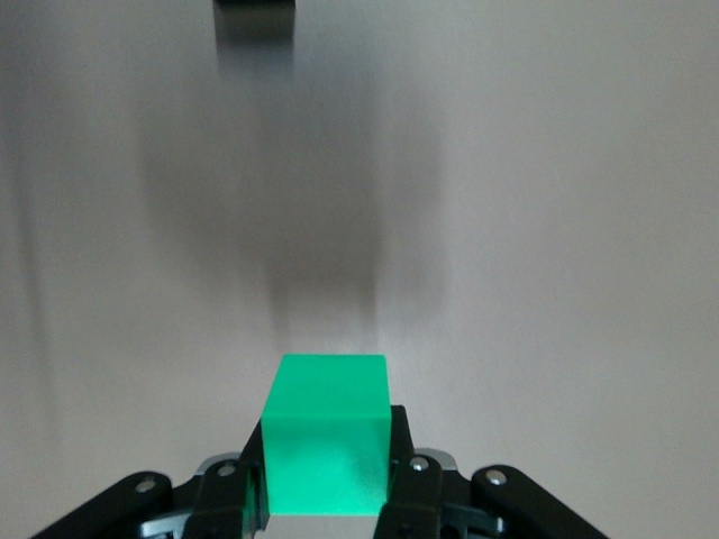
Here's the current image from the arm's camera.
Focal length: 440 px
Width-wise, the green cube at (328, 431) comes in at 3.5 centimeters.
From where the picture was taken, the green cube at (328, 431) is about 11.9 centimeters away.
